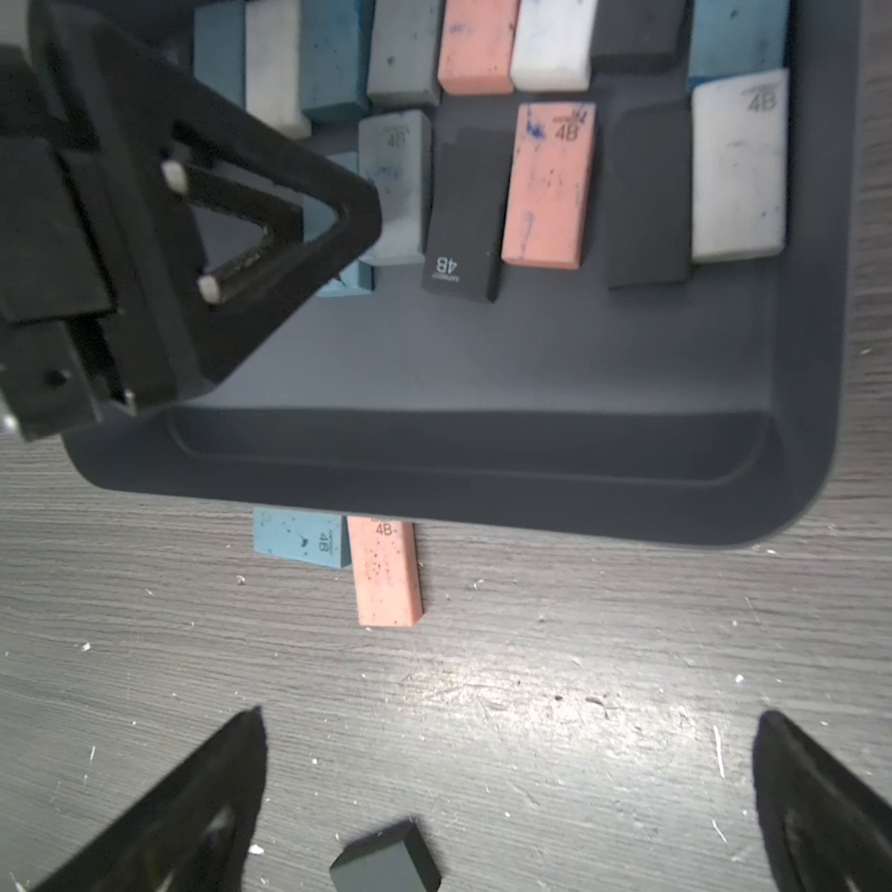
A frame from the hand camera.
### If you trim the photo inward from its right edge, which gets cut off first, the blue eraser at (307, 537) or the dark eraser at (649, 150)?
The dark eraser

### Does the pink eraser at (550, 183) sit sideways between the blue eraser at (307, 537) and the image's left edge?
No

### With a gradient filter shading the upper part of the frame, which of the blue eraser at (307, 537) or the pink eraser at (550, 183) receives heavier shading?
The pink eraser

